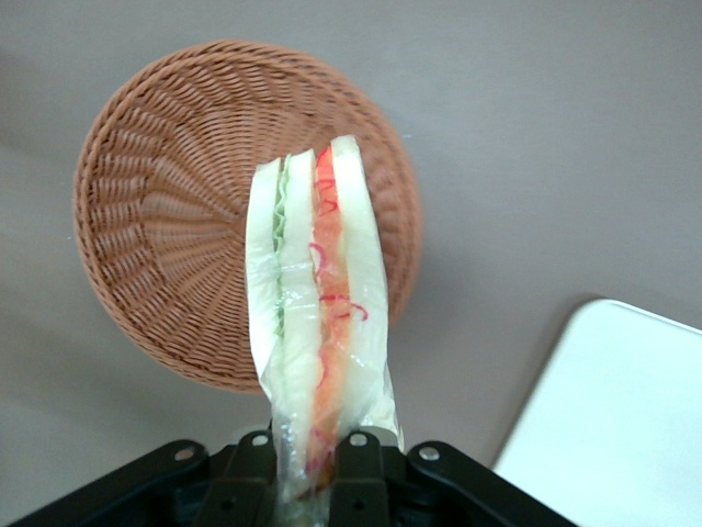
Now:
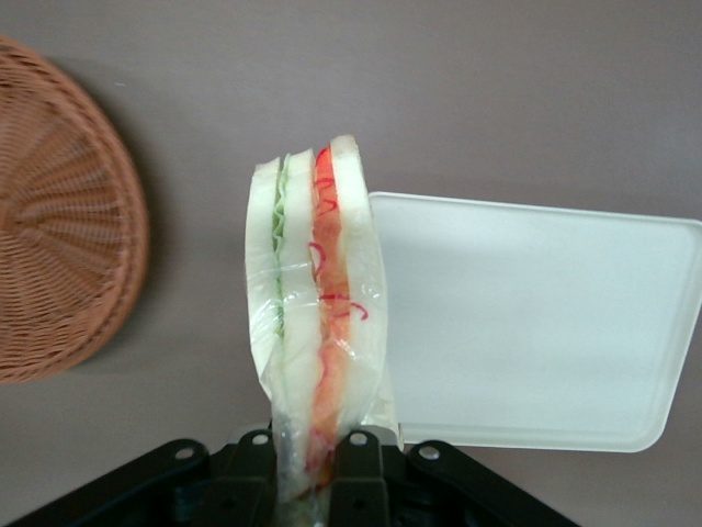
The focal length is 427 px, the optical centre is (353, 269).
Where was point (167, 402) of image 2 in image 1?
hidden
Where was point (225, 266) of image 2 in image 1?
[440, 326]
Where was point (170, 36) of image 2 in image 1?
[472, 104]
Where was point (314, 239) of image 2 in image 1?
moved
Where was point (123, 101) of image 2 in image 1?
[405, 152]
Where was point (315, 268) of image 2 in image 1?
moved
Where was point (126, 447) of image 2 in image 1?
hidden
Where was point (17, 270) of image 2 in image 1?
hidden
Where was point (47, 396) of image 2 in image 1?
[226, 398]
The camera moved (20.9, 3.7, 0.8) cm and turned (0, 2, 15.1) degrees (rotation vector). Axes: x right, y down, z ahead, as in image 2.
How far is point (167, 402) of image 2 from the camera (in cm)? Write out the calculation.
Same point in image 1: hidden, so can't triangulate
Estimated depth: about 44.9 cm
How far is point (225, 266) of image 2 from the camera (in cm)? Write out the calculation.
Same point in image 1: (440, 326)
Lens distortion: small
With the camera's turn undone = (440, 326) rotated by (0, -2, -15.1) degrees = (436, 303)
Parallax in x = 436 - 225 = 211 px
Pixels from centre = 436 - 353 = 83 px
Depth = (focal length * move right - pixels from centre * move ahead) / parallax = (427 * 20.9 - 83 * 0.8) / 211 = (8924.3 - 66.4) / 211 = 8857.9 / 211 = 42.0 cm
